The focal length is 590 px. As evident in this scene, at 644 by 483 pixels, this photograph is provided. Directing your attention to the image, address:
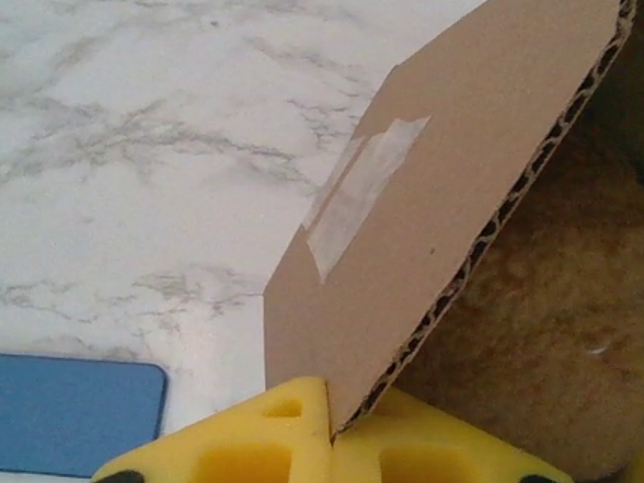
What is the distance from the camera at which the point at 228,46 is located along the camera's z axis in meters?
0.505

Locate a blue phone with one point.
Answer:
[50,412]

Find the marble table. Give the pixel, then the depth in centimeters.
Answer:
(70, 126), 48.2 centimeters

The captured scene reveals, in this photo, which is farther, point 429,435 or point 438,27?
point 438,27

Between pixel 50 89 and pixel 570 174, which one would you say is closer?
pixel 570 174

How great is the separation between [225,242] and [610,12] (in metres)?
0.369

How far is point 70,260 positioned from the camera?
42.9 cm

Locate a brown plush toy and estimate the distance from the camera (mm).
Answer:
(584,322), 162 mm

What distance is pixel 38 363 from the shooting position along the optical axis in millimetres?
391

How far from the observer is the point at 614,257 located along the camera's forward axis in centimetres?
16.3

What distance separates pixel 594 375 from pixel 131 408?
0.961 feet

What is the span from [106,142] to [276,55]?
0.158 metres

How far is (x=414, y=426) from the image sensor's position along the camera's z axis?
0.075 meters

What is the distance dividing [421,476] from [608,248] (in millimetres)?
115

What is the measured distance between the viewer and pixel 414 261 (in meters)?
0.088

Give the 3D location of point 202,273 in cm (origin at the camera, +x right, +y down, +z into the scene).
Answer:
(-8.3, 2.3, 41.5)

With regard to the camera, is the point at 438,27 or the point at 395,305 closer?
the point at 395,305

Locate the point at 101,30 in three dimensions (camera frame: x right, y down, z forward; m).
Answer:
(-0.198, -0.189, 0.525)

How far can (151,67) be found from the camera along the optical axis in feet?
1.647

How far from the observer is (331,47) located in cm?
49.4
